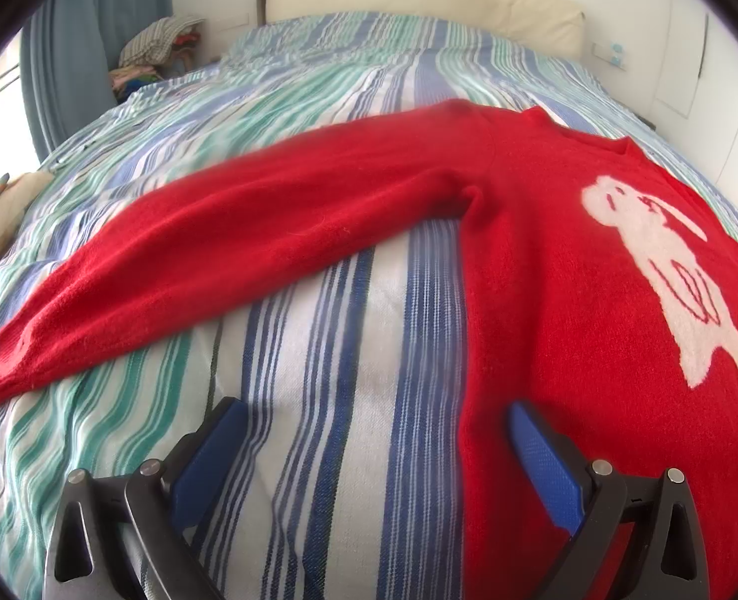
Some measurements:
Of the spot at pixel x=512, y=435 and the spot at pixel x=303, y=287, the lower depth value goes to the spot at pixel x=512, y=435.
Of the spot at pixel x=429, y=443 and the spot at pixel x=584, y=337, the lower depth value goes to the spot at pixel x=429, y=443.
From the spot at pixel x=584, y=337 to the spot at pixel x=512, y=435 it is 51 millimeters.
The spot at pixel x=255, y=476 has a depth from the camera of 69 millimeters.
From where the picture was taken, the spot at pixel x=245, y=419 is about 82 millimeters away.
Measured from the camera, the spot at pixel x=475, y=403 is 86 millimeters away.
The direct distance between the spot at pixel x=245, y=419 and the spot at pixel x=255, y=476 works out to 19 millimeters.
distance from the spot at pixel x=475, y=403 to the spot at pixel x=303, y=287 is roughly 72 millimeters
